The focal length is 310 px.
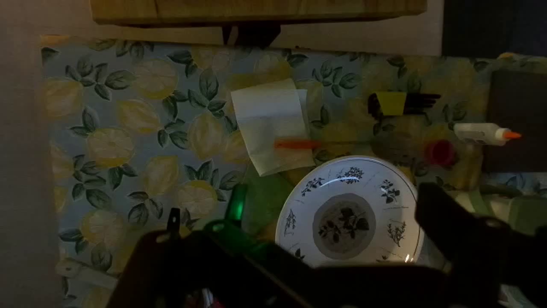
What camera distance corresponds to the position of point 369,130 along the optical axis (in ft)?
2.243

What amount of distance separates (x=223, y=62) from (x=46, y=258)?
1193 millimetres

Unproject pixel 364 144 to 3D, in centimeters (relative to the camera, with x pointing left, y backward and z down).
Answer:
(-19.4, -68.4, -2.5)

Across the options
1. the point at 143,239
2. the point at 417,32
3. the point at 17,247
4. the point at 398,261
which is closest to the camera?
the point at 143,239

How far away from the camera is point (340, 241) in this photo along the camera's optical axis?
2.274 ft

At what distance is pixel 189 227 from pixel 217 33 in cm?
80.1

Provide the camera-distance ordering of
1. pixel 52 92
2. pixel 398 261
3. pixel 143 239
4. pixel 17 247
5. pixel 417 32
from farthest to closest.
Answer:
pixel 417 32, pixel 17 247, pixel 398 261, pixel 52 92, pixel 143 239

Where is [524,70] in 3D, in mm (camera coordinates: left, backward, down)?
(-599, -754, -205)

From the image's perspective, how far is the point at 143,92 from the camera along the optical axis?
1.888 ft

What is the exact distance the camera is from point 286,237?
2.094 ft

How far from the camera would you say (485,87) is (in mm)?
737

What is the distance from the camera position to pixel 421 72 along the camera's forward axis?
69.8 centimetres

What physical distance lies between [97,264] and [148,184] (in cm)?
17.8

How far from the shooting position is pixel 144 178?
1.948 ft

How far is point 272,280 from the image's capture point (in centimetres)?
8.2

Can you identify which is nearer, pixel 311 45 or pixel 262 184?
pixel 262 184

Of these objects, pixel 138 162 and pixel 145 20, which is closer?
pixel 145 20

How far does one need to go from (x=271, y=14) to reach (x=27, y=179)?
1183 mm

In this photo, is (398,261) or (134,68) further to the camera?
(398,261)

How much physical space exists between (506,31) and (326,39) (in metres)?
0.837

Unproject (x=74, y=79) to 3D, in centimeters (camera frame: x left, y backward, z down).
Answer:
(35.1, -54.8, -13.4)

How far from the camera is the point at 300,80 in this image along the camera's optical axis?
638 millimetres

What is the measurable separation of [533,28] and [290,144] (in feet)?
4.854
